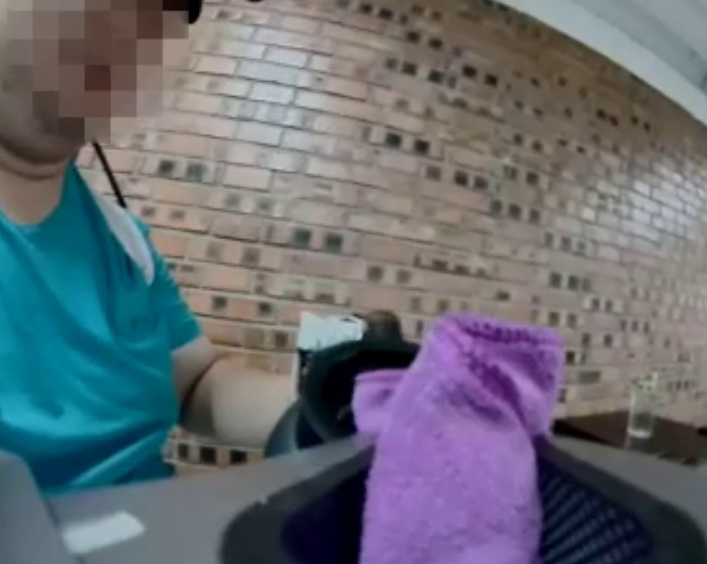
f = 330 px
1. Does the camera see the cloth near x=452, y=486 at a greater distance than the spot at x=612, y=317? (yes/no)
No
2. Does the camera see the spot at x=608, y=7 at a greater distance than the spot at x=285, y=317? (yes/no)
Yes
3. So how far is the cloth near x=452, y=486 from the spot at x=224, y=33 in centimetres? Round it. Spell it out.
One hundred fourteen centimetres
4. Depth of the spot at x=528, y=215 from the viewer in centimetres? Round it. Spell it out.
Eighty-four centimetres
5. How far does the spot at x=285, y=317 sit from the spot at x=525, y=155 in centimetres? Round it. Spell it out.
Eighty-two centimetres
